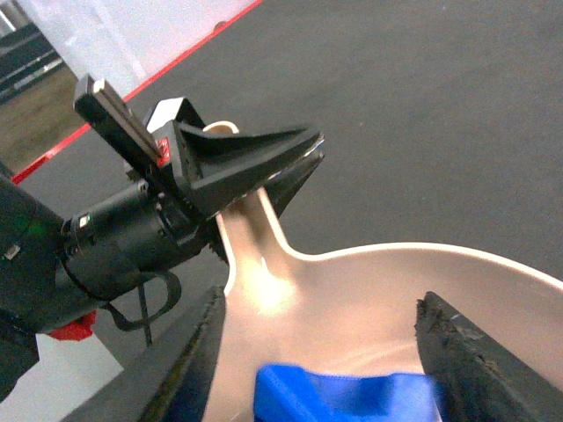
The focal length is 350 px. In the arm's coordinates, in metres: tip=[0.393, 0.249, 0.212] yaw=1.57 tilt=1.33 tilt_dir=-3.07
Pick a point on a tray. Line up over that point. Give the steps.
Tray: pixel (369, 291)
Going straight down, the gripper lands at: (355, 380)
Error right in the image ≈ 0.012 m
Error up in the image ≈ 0.042 m
Image right, in the arm's axes = (cos(yaw), sin(yaw)) = (cos(1.57), sin(1.57)) = (0.001, 1.000)
Image up, in the arm's axes = (-sin(yaw), cos(yaw)) = (-1.000, 0.001)
Move = error right × image right + error up × image up = 0.012 × (0.001, 1.000) + 0.042 × (-1.000, 0.001) = (-0.042, 0.012) m
New position = tip + move = (0.393, 0.249) + (-0.042, 0.012) = (0.351, 0.261) m
Length of the move = √((-0.042)² + 0.012²) = 0.044 m
Lined up already (within 0.02 m)? 0.044 ≥ 0.02, so no
